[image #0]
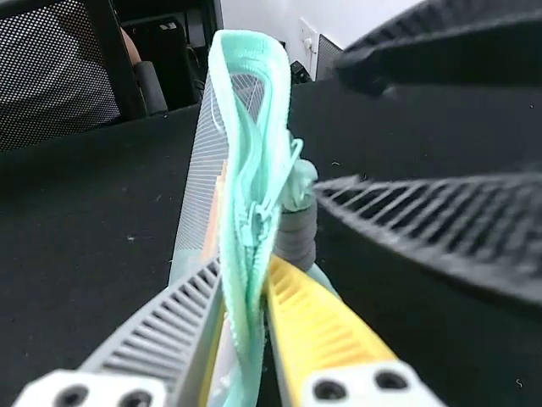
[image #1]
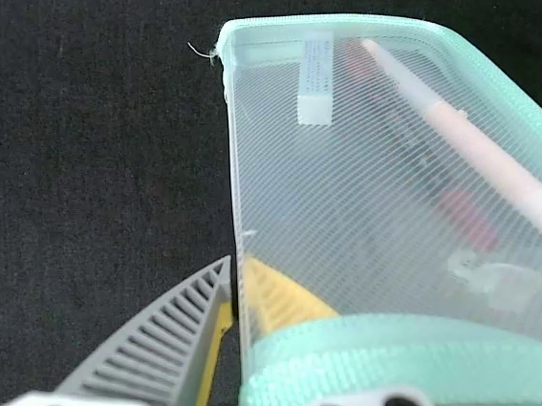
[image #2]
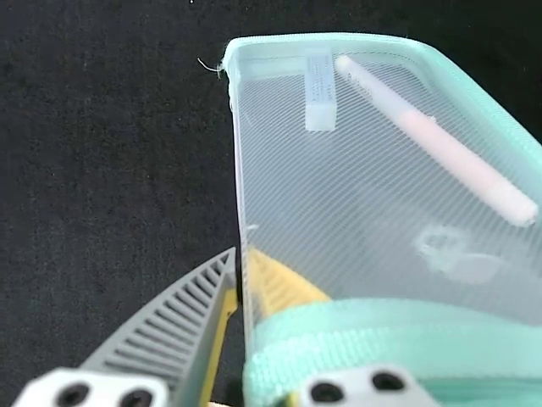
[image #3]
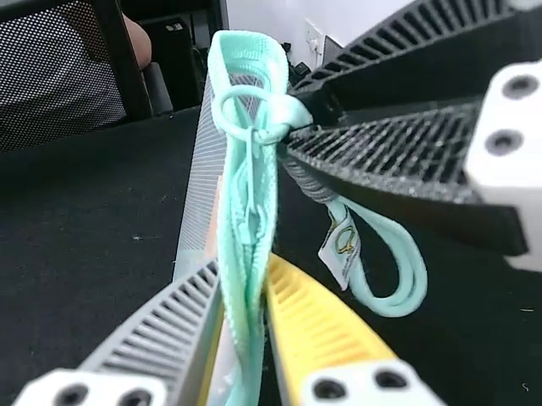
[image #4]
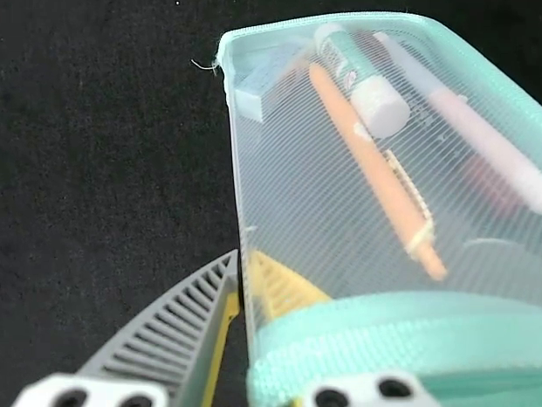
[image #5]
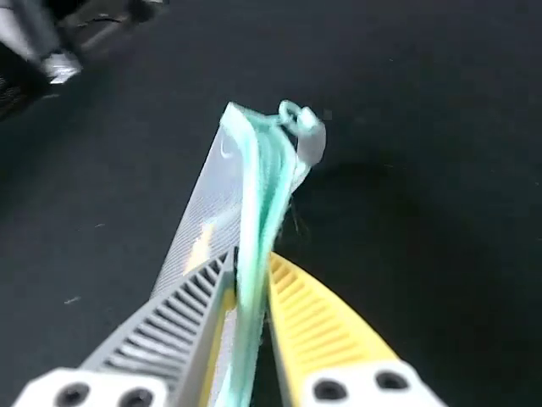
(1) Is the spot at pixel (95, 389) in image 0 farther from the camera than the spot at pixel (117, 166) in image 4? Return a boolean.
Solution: False
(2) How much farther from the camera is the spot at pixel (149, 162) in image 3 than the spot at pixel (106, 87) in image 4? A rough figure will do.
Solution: 0.21 metres
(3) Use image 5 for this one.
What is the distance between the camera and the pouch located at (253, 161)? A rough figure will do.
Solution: Approx. 0.13 metres
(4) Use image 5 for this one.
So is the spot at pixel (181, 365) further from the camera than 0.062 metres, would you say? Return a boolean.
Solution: True
